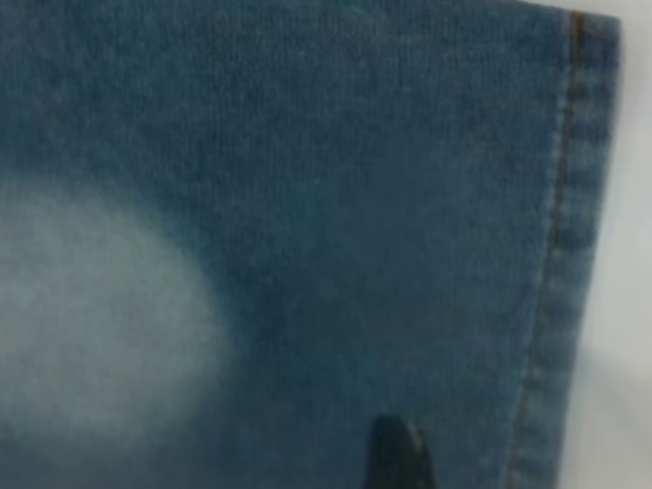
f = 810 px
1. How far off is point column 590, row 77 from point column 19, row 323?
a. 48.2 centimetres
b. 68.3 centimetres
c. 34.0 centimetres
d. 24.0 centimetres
d.
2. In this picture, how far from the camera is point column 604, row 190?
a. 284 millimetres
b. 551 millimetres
a.
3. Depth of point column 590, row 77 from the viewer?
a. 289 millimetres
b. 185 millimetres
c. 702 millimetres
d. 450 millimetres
a.
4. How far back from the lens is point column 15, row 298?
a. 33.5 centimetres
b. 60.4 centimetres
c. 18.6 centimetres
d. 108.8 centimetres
a.
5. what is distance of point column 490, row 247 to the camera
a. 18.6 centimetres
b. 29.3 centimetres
b.
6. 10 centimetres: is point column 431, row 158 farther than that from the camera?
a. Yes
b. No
a.
